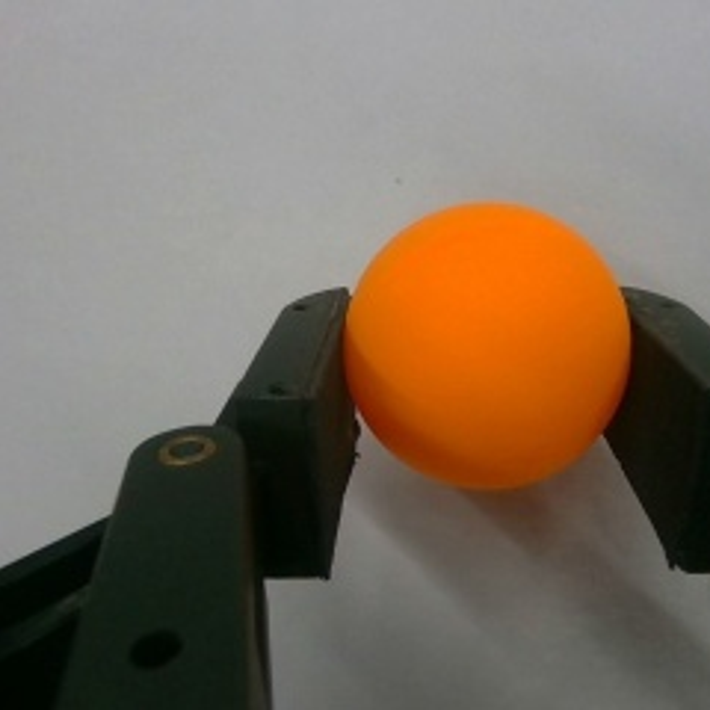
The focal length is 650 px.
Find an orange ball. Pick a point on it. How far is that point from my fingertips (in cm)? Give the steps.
Where the fingertips would meet: at (484, 392), depth ≈ 11.2 cm
Orange ball: at (489, 326), depth ≈ 8.0 cm
Ahead = object depth - fingertip depth = 8.0 - 11.2 = -3.2 cm
Right of the fingertips ≈ -0.2 cm
Down from the fingertips ≈ -1.0 cm
Distance = √(ahead² + right² + down²) = √((-3.2)² + (-0.2)² + (-1.0)²) = 3.4 cm
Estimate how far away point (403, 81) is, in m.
0.157
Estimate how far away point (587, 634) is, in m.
0.104
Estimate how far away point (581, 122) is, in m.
0.146
